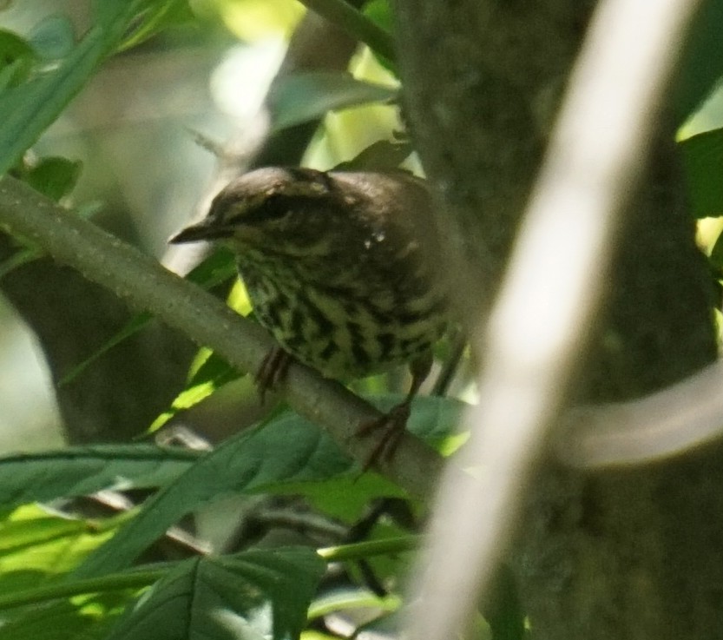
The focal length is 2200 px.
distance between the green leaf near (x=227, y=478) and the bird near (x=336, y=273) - 14.5 cm
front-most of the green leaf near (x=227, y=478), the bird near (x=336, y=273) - the green leaf
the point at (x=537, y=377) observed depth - 25.7 cm
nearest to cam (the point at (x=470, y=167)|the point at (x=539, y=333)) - the point at (x=539, y=333)
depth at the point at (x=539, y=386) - 25.7 cm
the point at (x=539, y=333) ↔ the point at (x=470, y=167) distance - 9.6 cm
